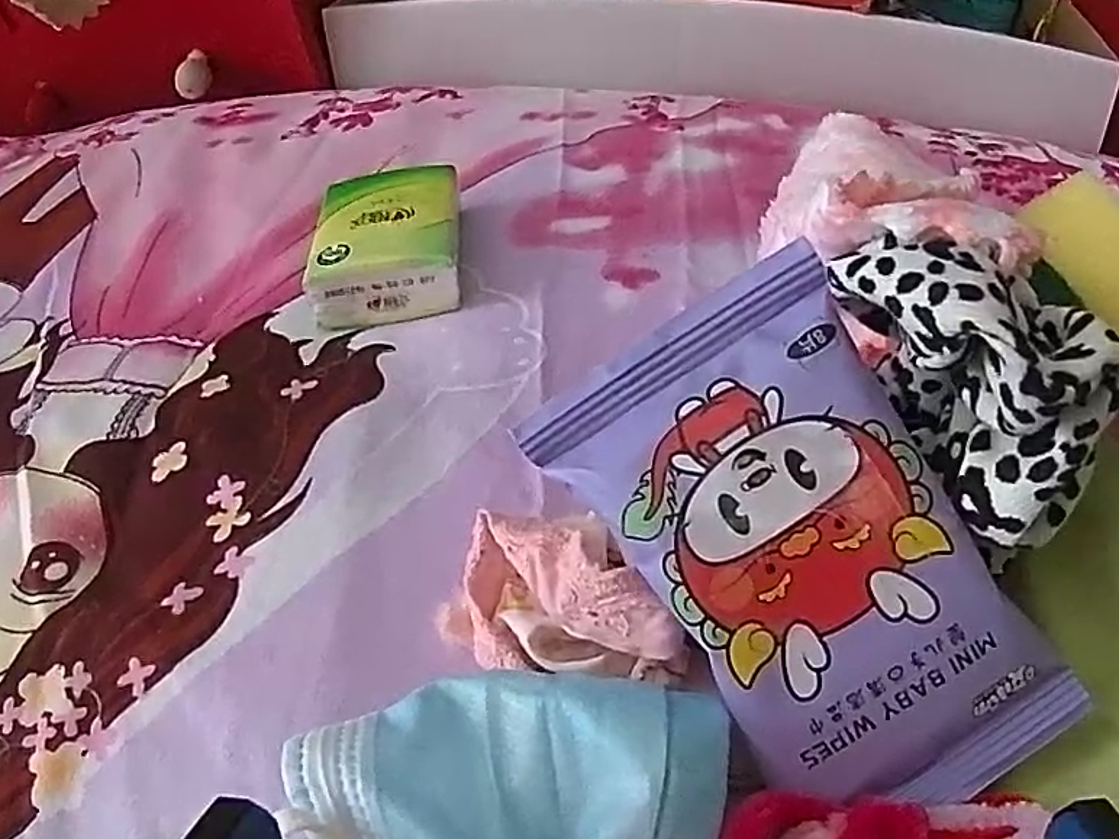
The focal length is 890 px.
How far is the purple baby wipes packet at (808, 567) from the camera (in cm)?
15.5
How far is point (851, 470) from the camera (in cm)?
14.8
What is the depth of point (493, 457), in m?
0.23
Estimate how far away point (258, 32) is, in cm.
37.1
